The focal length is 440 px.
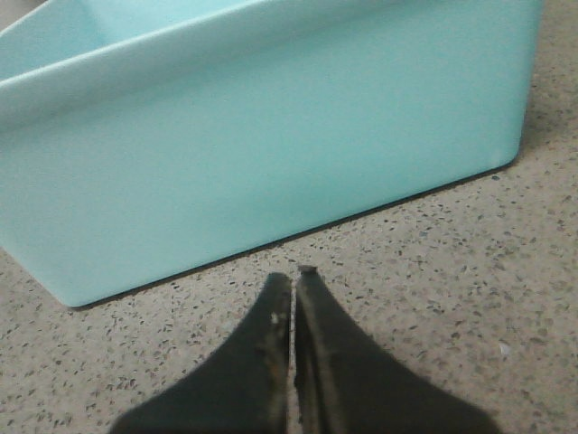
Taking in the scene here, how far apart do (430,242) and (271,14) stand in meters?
0.108

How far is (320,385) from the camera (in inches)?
2.64

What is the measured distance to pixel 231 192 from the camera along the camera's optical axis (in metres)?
0.180

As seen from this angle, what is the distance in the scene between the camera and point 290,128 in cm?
16.8

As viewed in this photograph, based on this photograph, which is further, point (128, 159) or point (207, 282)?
point (207, 282)

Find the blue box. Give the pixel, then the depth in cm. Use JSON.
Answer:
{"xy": [271, 144], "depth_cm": 17.0}

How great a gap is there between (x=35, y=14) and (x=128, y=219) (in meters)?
0.209

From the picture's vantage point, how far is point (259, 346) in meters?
0.076

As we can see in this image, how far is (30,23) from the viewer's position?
28.9 centimetres

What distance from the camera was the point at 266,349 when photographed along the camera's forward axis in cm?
7.5

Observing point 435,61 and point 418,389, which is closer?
point 418,389

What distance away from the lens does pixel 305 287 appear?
4.06 inches

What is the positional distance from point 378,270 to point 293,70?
8.5 cm

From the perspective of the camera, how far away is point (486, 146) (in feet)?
0.638

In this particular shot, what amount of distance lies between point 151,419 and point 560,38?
0.347 metres

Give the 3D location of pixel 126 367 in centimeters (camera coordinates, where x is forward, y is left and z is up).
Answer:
(17.1, 6.2, -6.4)

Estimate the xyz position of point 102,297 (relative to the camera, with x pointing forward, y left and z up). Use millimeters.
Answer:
(201, 84, -44)

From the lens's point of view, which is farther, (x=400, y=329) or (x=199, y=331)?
(x=199, y=331)
